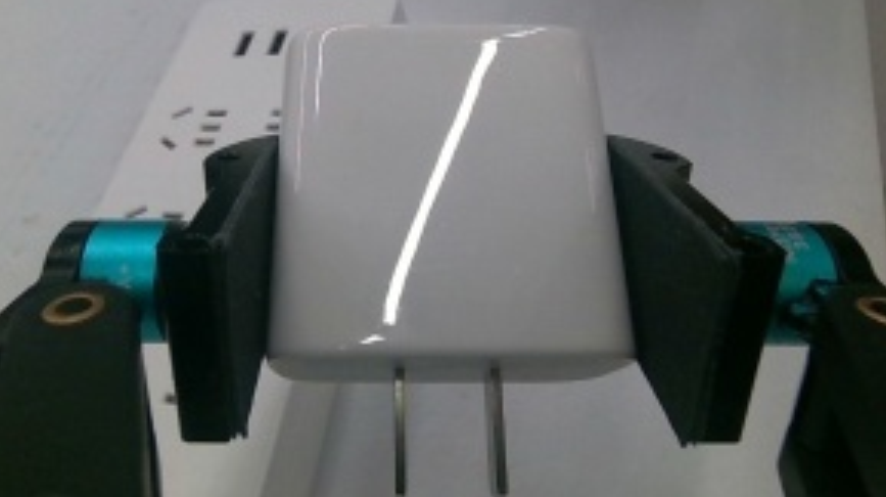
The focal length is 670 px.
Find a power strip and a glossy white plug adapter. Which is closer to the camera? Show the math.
Power strip: pixel (237, 486), depth ≈ 15.5 cm
Glossy white plug adapter: pixel (449, 268), depth ≈ 7.7 cm
Depths: 7.7 < 15.5
Answer: glossy white plug adapter
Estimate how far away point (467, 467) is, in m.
0.173
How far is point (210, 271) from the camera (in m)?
0.062
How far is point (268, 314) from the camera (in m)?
0.078
